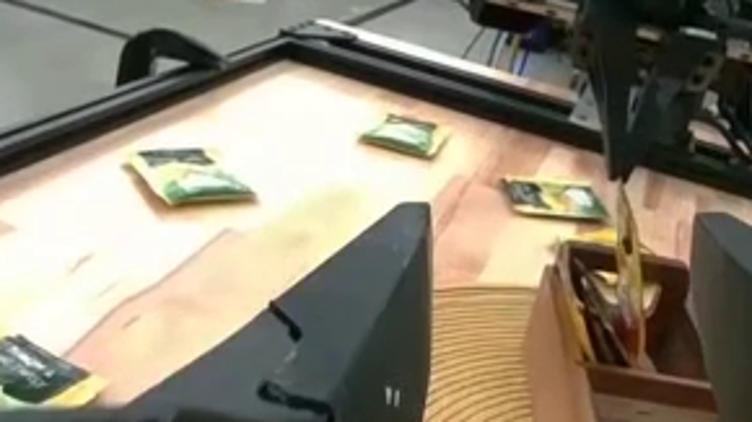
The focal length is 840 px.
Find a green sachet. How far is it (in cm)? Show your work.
Position in the image: (413, 138)
Edge pixels: (374, 127), (442, 144)
Span in pixels = √((442 − 374)² + (144 − 127)²) = 70 px
Actual span ≈ 5.4 cm
Distance = focal length × actual span / span in pixels = 840 × 5.4 / 70 = 64.8 cm
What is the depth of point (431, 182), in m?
0.584
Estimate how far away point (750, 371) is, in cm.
8.7
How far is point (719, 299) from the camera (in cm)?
9.5
